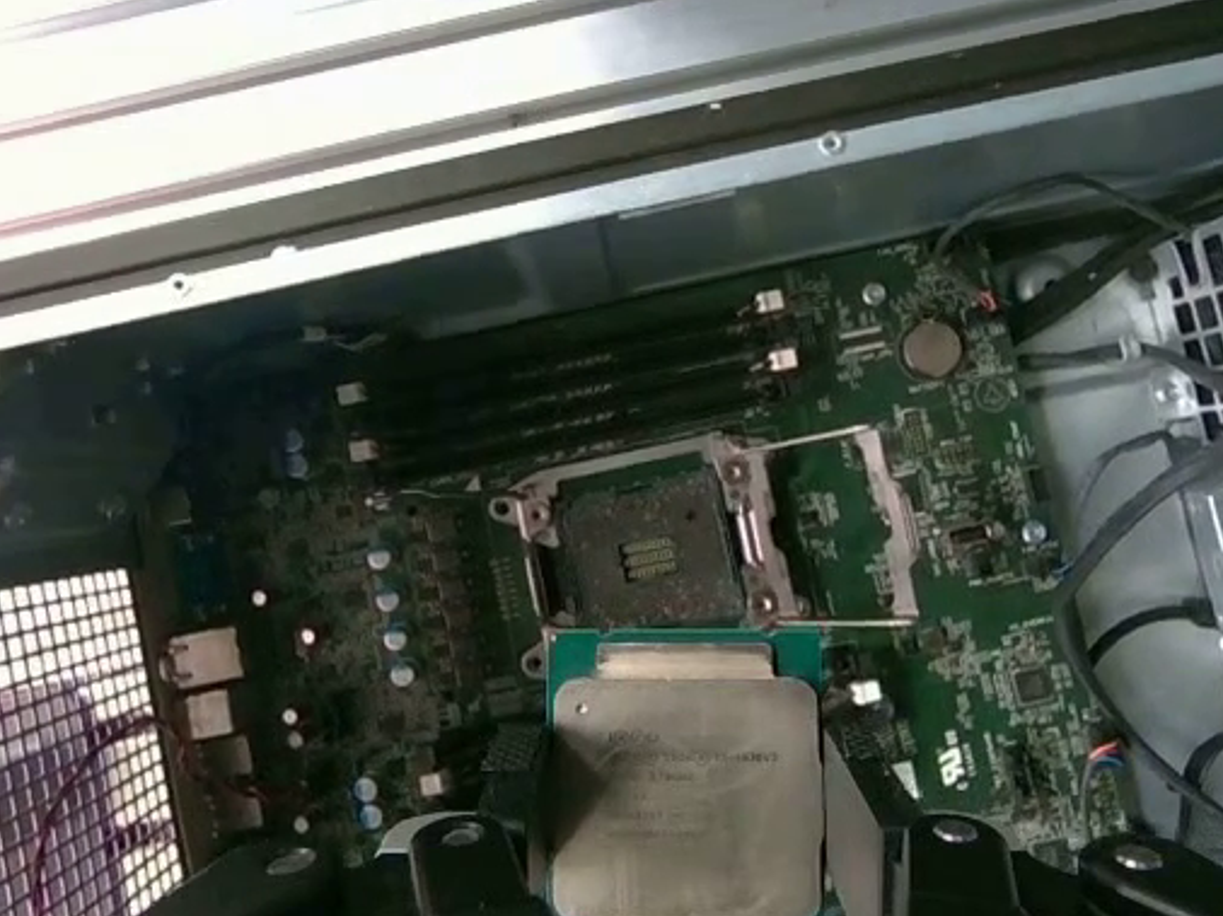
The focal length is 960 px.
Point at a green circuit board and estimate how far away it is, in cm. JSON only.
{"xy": [387, 600], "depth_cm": 33.0}
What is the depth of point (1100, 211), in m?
0.357
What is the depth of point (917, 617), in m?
0.335
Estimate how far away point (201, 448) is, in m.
0.345
